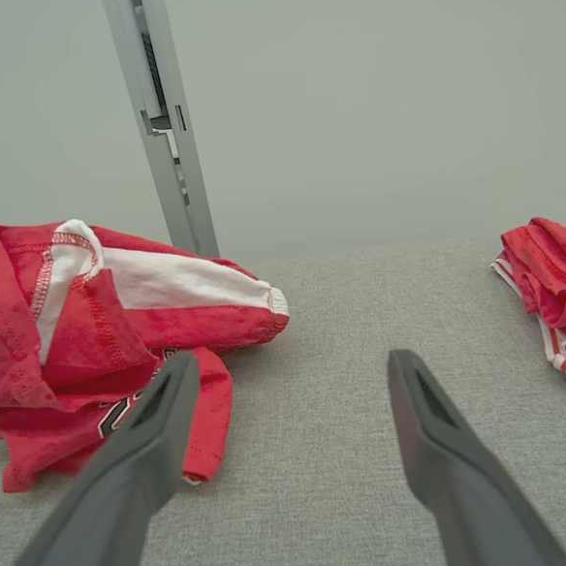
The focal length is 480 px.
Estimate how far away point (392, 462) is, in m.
0.247
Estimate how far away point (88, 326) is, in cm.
24.3
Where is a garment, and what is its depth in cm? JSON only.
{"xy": [78, 300], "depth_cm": 24.4}
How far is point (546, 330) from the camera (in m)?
0.312
